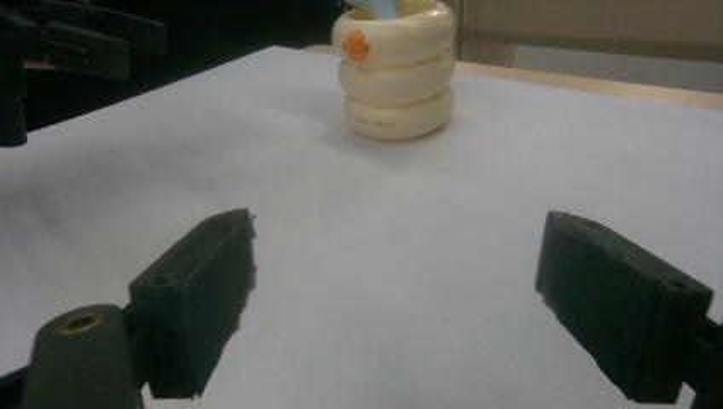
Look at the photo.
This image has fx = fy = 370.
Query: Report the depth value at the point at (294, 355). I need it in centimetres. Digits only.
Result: 17.7
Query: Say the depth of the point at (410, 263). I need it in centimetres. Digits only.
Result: 21.4
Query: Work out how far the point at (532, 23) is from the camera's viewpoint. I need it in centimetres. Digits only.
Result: 152.0
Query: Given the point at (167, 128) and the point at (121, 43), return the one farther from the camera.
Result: point at (167, 128)
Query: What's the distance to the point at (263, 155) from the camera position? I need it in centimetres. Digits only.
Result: 34.2
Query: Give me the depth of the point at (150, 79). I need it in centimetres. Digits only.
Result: 66.2
